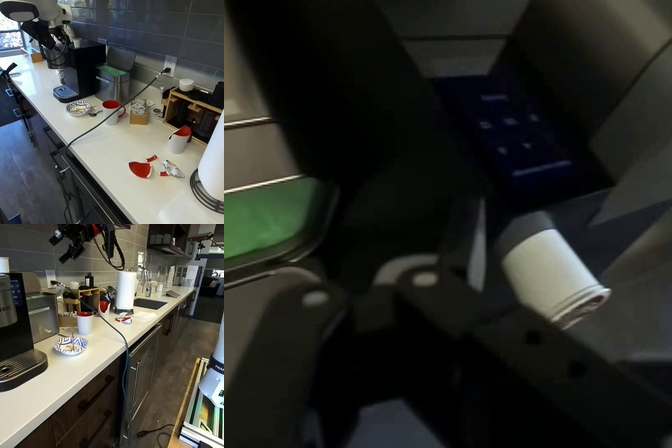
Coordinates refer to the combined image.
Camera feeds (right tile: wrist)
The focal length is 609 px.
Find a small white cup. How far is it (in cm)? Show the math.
Pixel: (551, 267)
Edges: (507, 226), (582, 316)
Size in the image = √((582 - 507)² + (316 - 226)²) = 117 px
Real size ≈ 6.2 cm
Depth = focal length · real size / size in the image = 609 · 6.2 / 117 = 32.3 cm
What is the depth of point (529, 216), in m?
0.312
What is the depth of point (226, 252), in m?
0.432
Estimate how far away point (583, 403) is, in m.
0.077
